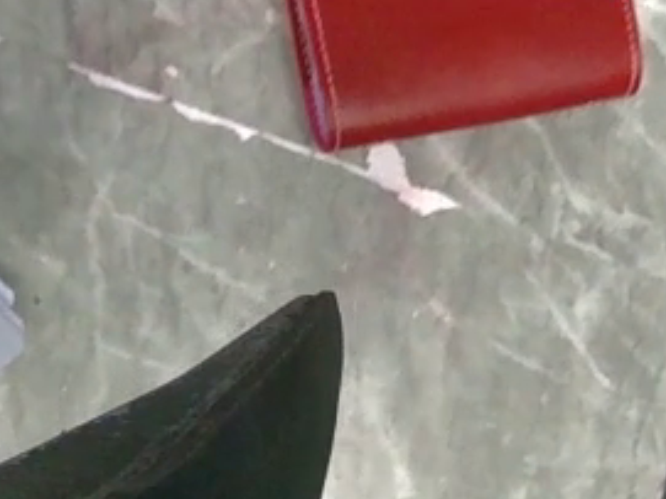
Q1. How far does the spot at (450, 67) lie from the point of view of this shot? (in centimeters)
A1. About 30.4 centimeters.

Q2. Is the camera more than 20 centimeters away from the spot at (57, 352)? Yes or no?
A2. Yes.

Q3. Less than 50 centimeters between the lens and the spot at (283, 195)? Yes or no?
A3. Yes.

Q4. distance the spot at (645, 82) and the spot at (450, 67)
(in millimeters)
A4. About 81 millimeters.

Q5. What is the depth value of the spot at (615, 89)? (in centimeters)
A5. About 32.0 centimeters.

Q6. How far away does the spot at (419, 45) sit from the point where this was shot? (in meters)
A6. About 0.301 meters.

